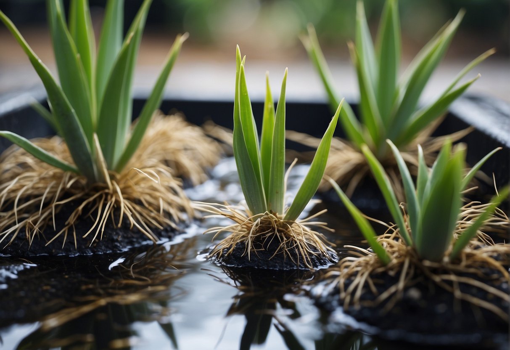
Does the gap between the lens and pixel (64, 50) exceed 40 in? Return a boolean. False
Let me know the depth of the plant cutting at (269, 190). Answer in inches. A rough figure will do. 23 in.
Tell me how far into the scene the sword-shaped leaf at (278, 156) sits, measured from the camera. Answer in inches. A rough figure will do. 23 in.
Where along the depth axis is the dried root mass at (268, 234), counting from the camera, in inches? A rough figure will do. 23 in.
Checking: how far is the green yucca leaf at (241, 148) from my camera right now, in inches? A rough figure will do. 23 in.
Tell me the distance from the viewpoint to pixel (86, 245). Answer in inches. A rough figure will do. 24 in.
